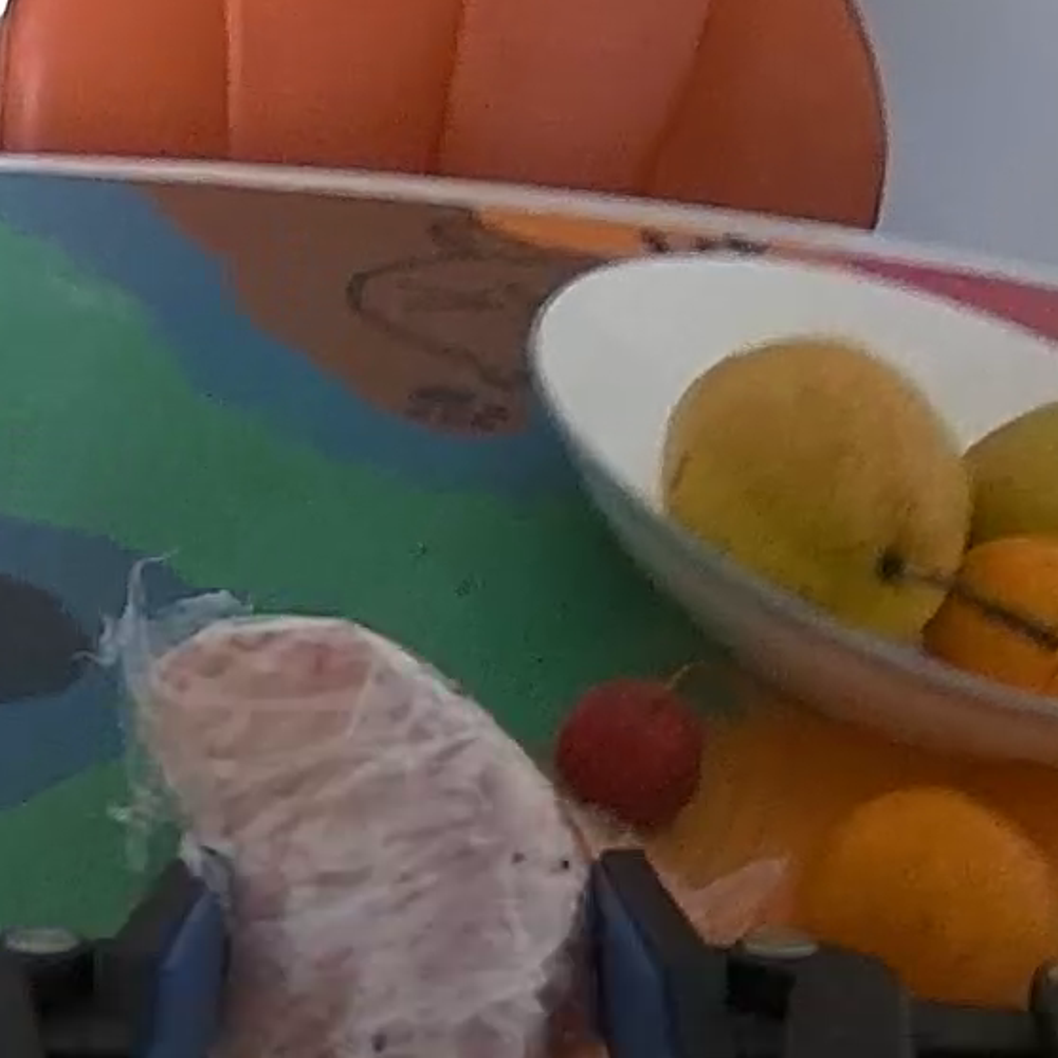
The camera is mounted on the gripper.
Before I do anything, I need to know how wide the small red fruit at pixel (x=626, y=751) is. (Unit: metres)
about 0.025 m
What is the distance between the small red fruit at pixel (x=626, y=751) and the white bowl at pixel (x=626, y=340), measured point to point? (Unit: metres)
about 0.139 m
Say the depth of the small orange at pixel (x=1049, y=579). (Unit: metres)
about 0.256 m
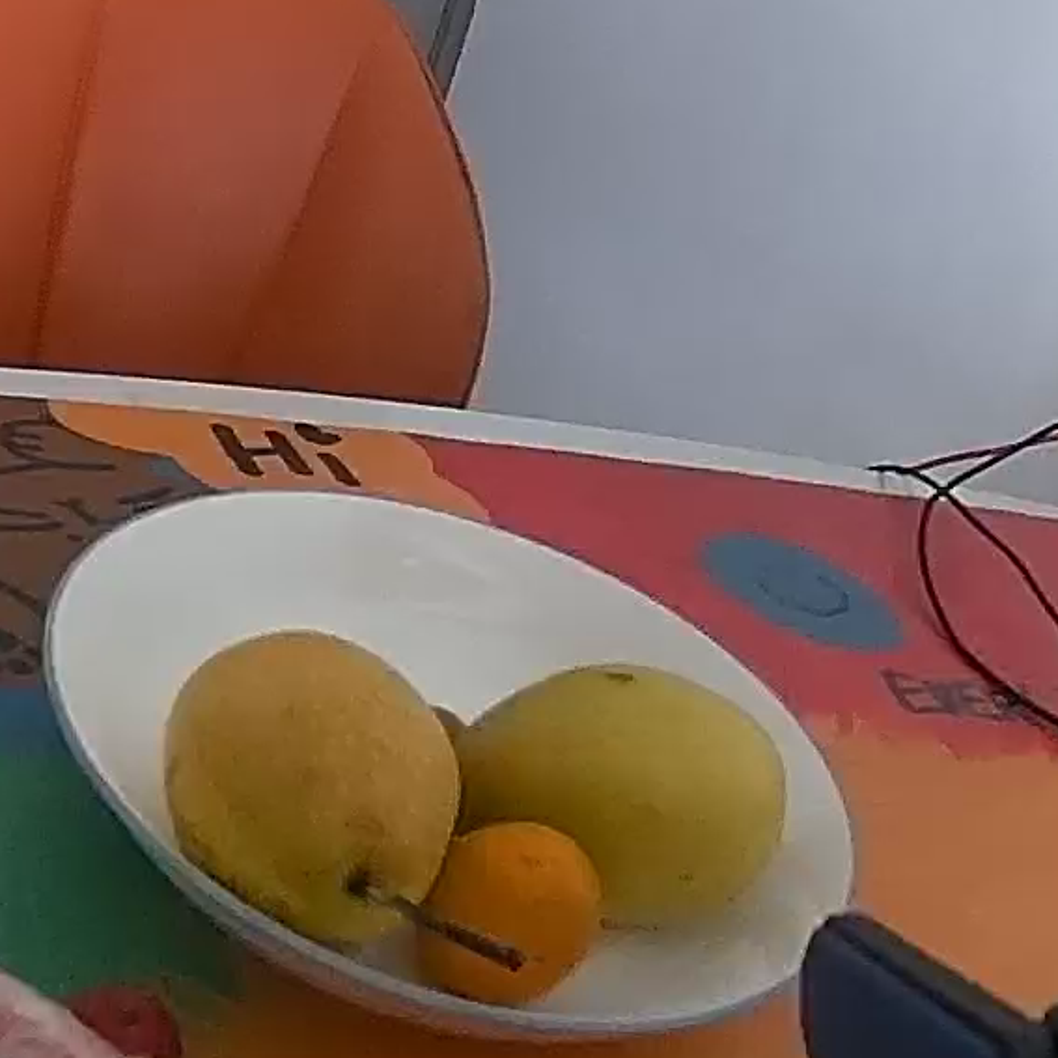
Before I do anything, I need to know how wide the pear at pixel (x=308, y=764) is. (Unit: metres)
about 0.062 m
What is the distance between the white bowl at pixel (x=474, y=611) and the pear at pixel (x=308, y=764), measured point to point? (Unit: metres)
about 0.157 m
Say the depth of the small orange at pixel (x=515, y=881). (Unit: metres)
about 0.276 m
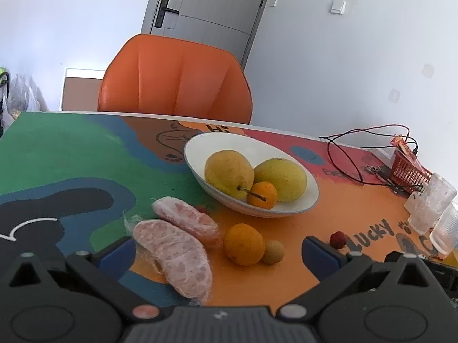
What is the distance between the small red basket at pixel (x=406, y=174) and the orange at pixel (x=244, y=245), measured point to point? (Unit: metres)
about 0.698 m
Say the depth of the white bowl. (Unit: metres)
about 0.384 m
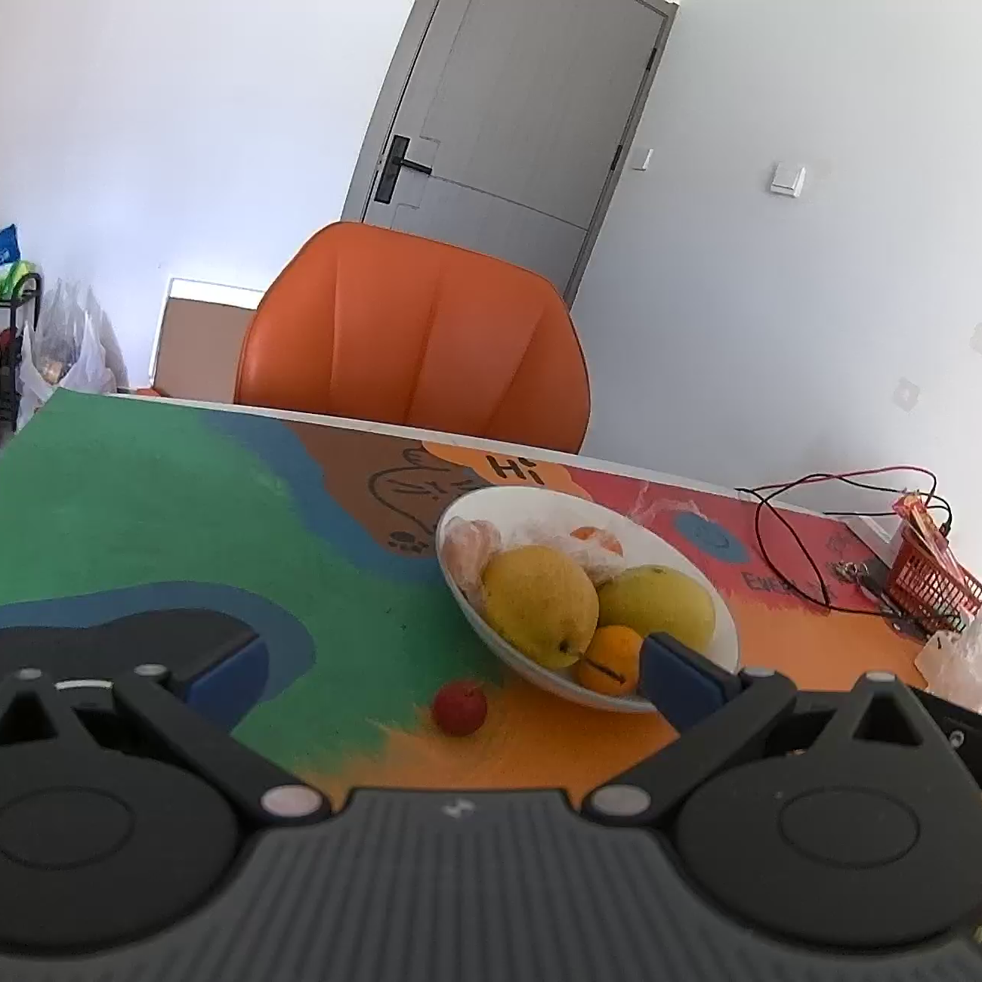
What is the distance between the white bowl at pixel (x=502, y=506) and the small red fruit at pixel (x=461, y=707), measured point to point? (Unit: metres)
about 0.168 m
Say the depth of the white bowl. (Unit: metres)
about 0.384 m
